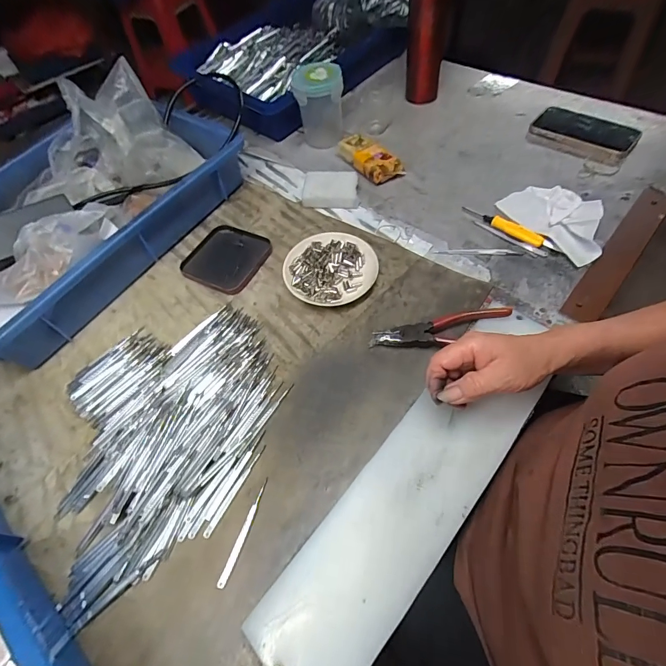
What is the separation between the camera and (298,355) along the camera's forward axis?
0.444 m

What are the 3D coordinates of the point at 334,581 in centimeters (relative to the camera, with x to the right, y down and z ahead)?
(0.1, 20.7, 31.9)

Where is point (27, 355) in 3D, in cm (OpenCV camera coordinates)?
(-35.6, 2.6, 44.6)

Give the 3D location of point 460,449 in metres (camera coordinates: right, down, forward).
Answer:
(0.119, 0.109, 0.358)

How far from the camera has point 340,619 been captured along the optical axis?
0.301 m

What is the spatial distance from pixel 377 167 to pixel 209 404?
0.410 metres

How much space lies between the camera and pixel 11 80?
1770 mm

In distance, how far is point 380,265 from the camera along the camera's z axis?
19.70 inches

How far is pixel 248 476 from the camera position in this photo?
37.7 centimetres

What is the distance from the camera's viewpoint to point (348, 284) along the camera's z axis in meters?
0.487

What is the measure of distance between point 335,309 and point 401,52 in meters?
0.561

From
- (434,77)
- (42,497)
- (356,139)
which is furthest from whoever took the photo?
(434,77)

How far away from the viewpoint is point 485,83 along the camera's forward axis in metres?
0.683

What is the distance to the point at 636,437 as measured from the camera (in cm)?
23.2

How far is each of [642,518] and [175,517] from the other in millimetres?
353

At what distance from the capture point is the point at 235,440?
0.391m

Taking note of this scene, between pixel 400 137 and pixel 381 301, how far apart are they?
0.352m

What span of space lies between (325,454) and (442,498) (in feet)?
0.378

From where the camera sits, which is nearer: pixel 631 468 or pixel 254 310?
pixel 631 468

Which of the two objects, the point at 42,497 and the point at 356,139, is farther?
the point at 356,139

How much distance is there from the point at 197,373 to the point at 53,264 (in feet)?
0.784

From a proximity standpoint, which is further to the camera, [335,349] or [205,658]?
[335,349]

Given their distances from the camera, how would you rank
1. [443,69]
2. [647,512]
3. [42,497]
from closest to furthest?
[647,512] < [42,497] < [443,69]
